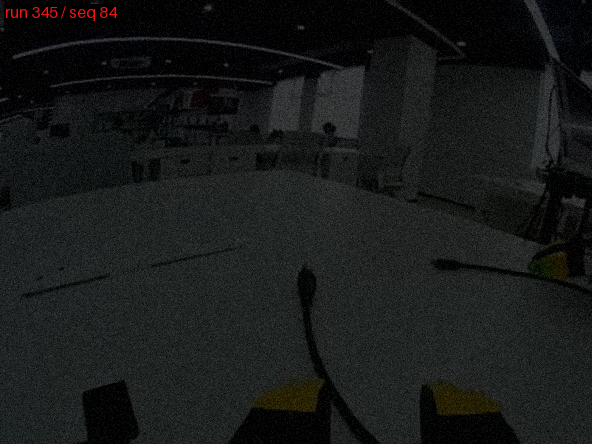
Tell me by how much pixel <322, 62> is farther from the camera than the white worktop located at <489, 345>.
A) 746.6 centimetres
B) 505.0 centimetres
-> B
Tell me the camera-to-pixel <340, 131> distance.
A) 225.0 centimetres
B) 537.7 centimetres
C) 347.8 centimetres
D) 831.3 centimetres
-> B
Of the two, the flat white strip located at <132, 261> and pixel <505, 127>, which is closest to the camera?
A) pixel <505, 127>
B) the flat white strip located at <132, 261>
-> B
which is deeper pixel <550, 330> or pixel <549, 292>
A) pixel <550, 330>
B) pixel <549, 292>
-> B
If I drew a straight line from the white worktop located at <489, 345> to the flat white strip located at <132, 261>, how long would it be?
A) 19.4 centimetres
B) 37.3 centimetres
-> B
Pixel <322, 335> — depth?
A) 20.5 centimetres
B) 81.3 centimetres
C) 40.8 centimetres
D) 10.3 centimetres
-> A
